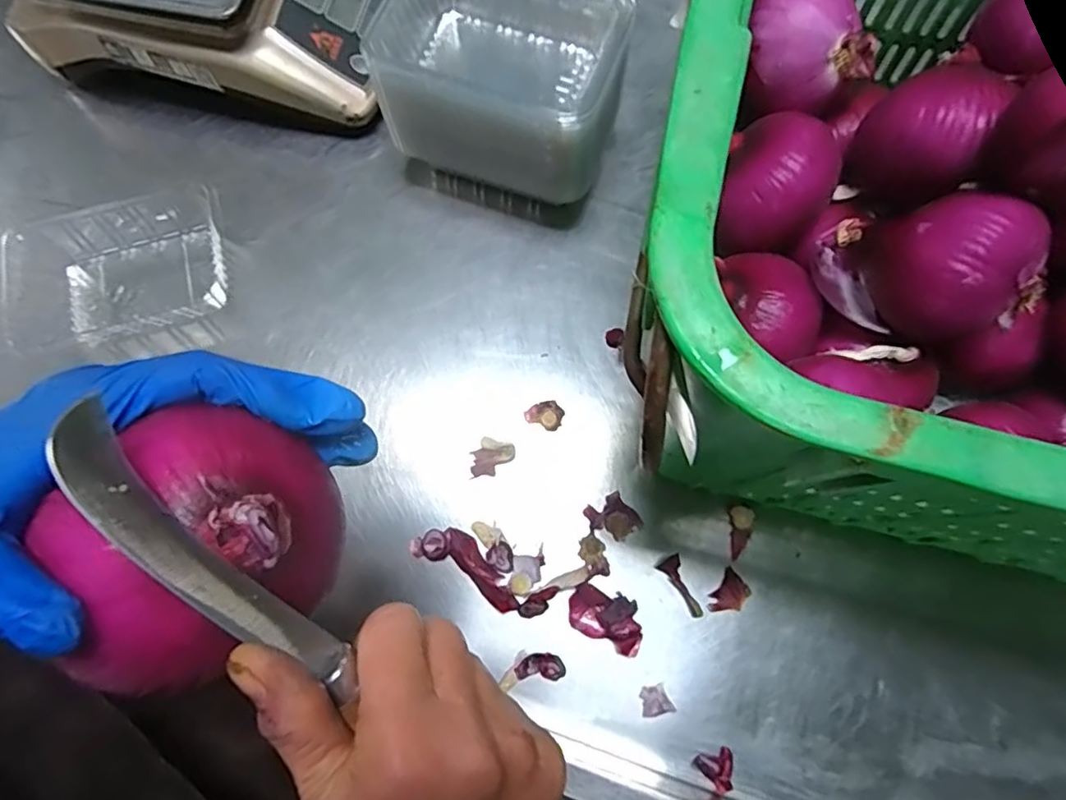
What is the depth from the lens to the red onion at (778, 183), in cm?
43.5
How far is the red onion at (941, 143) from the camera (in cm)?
41.2
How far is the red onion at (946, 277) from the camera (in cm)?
38.0
